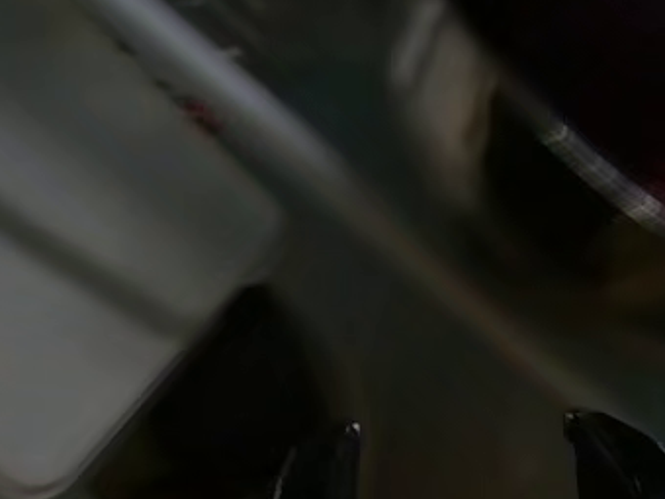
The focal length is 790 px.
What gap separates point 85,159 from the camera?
0.245 m

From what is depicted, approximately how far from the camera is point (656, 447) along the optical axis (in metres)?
0.087

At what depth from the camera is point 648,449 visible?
86 mm

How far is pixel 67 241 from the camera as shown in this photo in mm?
233

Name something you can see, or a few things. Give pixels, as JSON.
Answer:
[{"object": "dark bowl", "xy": [208, 437]}, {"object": "steel bowl", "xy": [628, 202]}]

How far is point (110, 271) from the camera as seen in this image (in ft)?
0.784

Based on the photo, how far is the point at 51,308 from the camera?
0.223 meters

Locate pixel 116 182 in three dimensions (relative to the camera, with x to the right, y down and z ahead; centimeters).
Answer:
(-6.5, -2.0, 24.8)

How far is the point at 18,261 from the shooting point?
0.222m

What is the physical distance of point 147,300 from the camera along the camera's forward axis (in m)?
0.245

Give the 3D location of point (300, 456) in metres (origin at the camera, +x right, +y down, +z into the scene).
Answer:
(-0.004, 0.025, 0.094)
